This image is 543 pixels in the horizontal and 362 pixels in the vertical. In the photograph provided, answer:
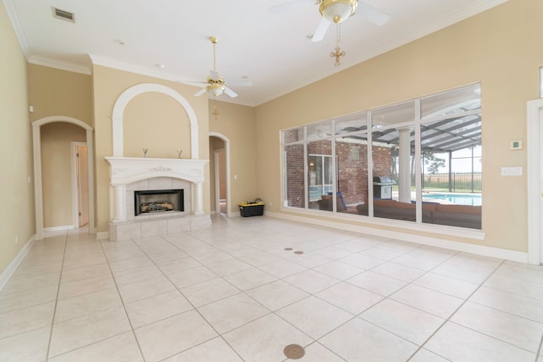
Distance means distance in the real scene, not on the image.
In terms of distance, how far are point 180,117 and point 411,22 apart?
524cm

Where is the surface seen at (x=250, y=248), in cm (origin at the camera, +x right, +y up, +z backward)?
(-37, -120, -441)

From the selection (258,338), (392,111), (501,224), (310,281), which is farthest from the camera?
(392,111)

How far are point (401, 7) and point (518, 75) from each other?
1.89 metres

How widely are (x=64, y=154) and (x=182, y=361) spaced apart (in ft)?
22.1

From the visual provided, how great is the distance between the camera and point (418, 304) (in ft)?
7.90

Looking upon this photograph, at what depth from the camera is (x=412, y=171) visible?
466 cm

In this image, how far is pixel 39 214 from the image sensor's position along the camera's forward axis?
5.37 m

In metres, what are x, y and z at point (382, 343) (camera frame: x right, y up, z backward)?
(0.84, -1.23, -1.87)

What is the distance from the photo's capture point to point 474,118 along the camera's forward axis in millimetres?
3889

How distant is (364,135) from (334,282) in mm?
3580

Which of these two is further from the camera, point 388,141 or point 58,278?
point 388,141

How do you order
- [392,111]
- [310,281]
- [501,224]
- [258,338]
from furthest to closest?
[392,111] > [501,224] > [310,281] > [258,338]

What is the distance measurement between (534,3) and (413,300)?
13.7 feet

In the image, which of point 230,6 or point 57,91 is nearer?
point 230,6

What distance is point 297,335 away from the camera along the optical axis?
198 cm

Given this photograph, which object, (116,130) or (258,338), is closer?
(258,338)

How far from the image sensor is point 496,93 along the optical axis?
3.59m

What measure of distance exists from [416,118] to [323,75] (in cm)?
253

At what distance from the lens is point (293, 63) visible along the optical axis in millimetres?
5593

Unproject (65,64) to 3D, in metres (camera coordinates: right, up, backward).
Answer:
(-4.53, 2.56, -5.46)

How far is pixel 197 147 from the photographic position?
6.51 meters

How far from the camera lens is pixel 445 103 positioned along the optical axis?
165 inches
